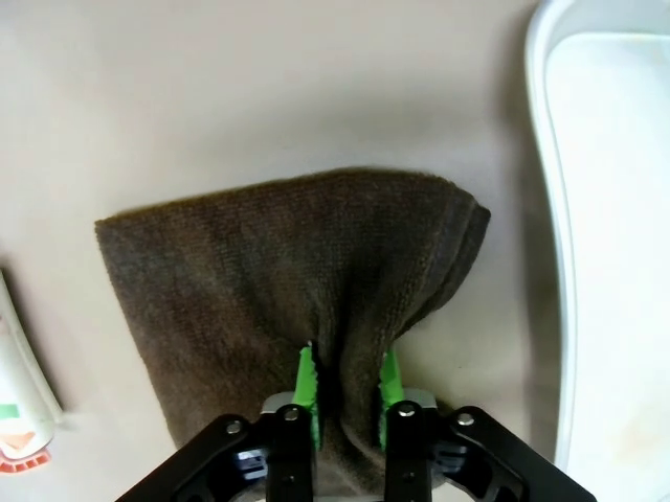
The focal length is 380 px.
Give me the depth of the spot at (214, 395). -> about 16.3 cm
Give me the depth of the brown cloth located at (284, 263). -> about 14.5 cm
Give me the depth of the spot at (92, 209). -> about 15.6 cm
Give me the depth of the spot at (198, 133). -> about 14.4 cm
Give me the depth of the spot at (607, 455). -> about 15.9 cm
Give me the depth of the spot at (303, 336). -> about 14.9 cm
